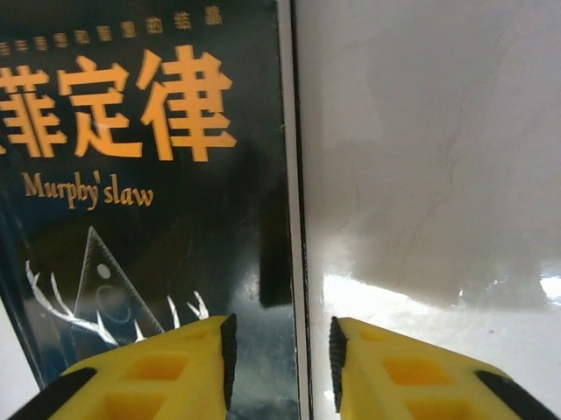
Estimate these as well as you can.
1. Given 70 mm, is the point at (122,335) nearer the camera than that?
no
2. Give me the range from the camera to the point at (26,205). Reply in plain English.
Maybe 128 mm.
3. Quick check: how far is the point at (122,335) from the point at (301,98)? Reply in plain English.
Roughly 113 mm.
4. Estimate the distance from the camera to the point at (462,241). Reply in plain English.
The camera is 90 mm from the point at (462,241).
